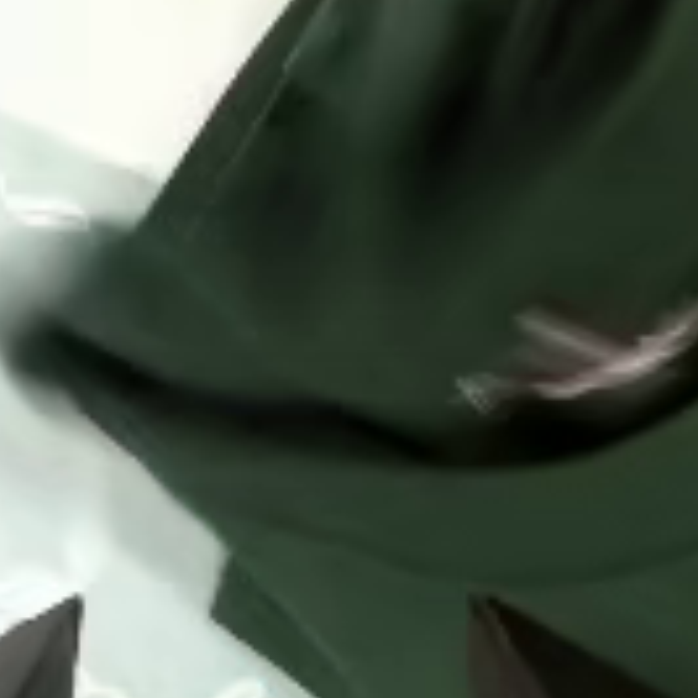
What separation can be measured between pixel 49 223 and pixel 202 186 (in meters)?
0.043

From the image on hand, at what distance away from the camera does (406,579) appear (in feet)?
0.938

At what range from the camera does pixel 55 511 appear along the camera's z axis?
0.318 metres

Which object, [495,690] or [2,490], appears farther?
[2,490]

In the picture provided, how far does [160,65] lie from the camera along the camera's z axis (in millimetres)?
280

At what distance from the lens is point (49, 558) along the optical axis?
12.68 inches

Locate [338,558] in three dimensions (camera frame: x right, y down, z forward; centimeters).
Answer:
(-0.3, 5.1, 29.0)

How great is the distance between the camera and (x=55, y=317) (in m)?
0.303

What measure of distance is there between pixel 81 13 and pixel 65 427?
0.104 meters

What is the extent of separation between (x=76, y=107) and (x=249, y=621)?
0.136m

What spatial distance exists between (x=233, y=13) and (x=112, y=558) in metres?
0.143

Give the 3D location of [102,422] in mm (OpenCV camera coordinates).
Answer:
(-64, 19, 306)

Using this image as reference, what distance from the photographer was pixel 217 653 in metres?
0.311

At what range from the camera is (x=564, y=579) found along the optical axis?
273 mm

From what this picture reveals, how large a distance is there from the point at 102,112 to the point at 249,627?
5.28 inches

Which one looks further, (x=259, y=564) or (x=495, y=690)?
(x=259, y=564)

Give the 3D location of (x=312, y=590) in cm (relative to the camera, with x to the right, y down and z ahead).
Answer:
(-0.9, 5.9, 29.4)

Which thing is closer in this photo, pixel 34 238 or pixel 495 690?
pixel 495 690

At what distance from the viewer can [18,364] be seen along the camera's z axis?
1.019 ft

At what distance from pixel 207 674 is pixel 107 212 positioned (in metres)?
0.123

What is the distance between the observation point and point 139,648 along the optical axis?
0.319 metres
